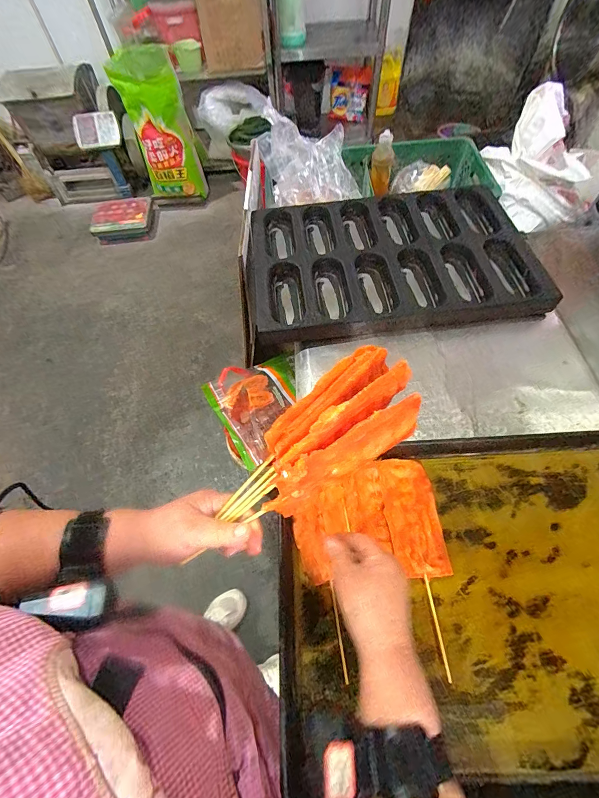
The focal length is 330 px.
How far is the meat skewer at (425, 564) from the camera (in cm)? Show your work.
Opposite edges: (395, 459), (450, 684)
Physical size ≈ 33.4 cm
Size in pixels = √((450 − 395)² + (684 − 459)²) = 232 px
Depth = focal length × physical size / size in pixels = 330 × 33.4 / 232 = 47.5 cm
